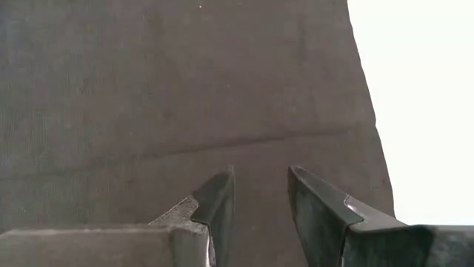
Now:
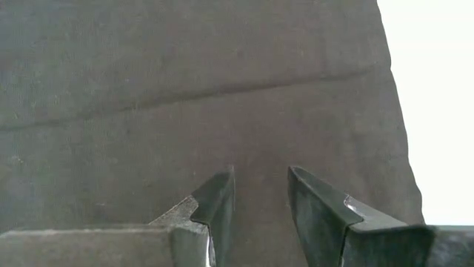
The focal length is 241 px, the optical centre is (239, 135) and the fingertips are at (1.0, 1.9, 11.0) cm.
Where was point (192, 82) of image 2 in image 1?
[191, 136]
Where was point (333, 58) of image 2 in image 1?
[323, 114]
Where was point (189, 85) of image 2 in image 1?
[189, 139]
